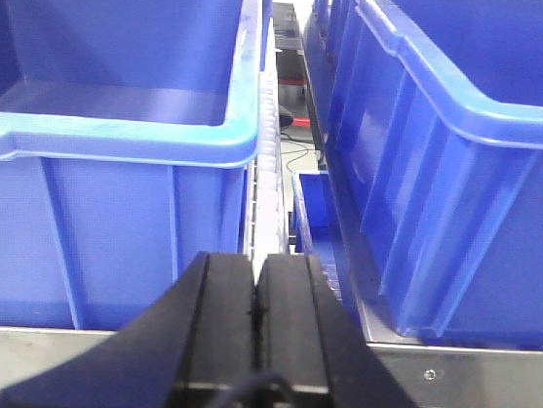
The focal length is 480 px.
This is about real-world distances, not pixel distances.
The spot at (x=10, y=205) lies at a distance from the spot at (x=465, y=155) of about 9.4 inches.
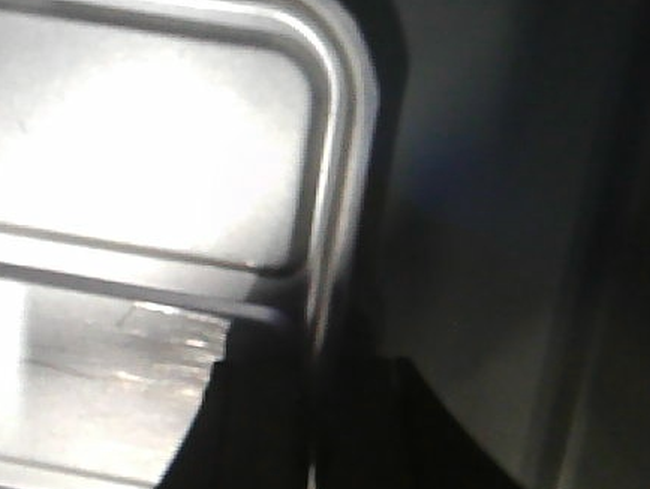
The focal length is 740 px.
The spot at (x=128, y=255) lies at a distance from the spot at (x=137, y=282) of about 0.2 inches.
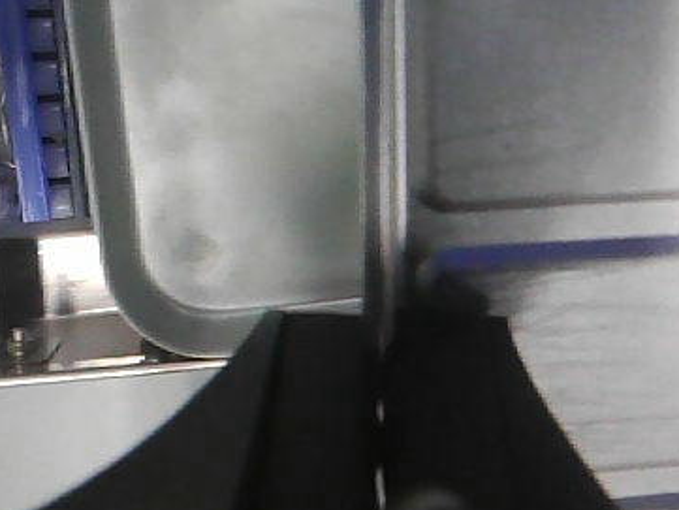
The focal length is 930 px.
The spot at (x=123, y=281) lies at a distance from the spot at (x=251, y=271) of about 1.5 inches.
